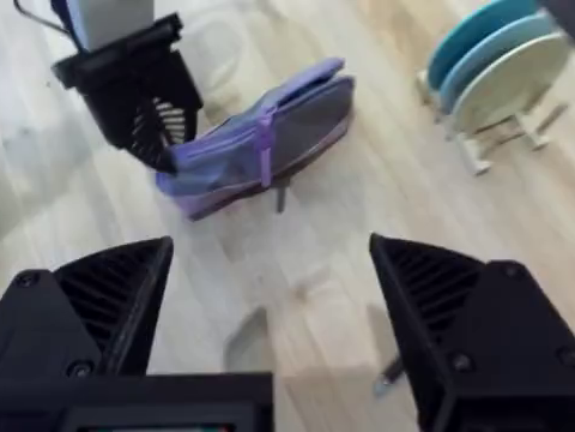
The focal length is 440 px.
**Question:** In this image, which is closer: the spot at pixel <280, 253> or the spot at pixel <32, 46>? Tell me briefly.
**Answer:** That's the spot at pixel <280, 253>.

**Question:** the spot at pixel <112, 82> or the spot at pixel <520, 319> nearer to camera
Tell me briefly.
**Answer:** The spot at pixel <520, 319>.

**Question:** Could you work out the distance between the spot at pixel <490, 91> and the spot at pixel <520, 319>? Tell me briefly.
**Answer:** They're about 342 millimeters apart.

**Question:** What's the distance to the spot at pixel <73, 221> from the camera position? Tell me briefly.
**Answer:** It's roughly 470 millimeters from the lens.

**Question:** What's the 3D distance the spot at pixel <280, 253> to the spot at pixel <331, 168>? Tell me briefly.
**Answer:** Around 107 millimeters.

